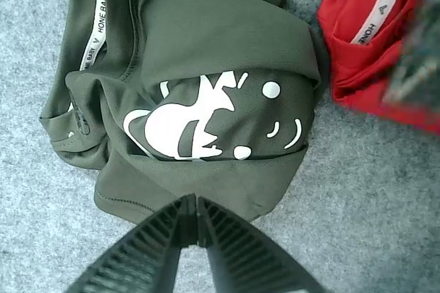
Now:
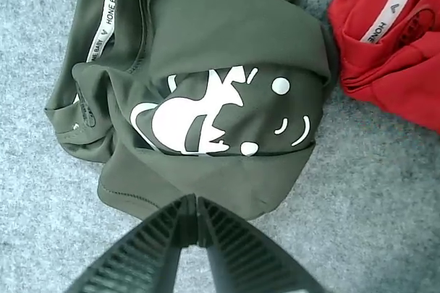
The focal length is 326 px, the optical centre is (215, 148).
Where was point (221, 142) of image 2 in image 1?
[214, 147]
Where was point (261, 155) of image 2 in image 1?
[254, 158]
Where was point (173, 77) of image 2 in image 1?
[165, 83]
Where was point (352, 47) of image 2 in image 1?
[342, 49]
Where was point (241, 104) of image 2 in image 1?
[232, 109]
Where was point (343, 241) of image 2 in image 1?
[339, 242]
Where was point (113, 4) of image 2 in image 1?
[103, 13]
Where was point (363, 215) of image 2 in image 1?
[359, 216]
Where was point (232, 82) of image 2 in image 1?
[223, 87]
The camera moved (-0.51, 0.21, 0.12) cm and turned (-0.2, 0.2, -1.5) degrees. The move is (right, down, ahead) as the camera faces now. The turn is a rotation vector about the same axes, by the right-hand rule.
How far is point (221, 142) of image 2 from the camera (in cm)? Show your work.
In image 1: (214, 147)
Lens distortion: small
Without the rotation = (214, 147) rotated by (0.2, -0.2, 1.5) degrees = (213, 146)
Shift in x = 213 - 221 = -8 px, too small to triangulate
Estimated depth ≈ 19.5 cm
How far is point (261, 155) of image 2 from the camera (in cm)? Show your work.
In image 1: (254, 158)
Lens distortion: small
Without the rotation = (254, 158) rotated by (0.2, -0.2, 1.5) degrees = (253, 158)
Shift in x = 253 - 261 = -8 px, too small to triangulate
Estimated depth ≈ 20.3 cm
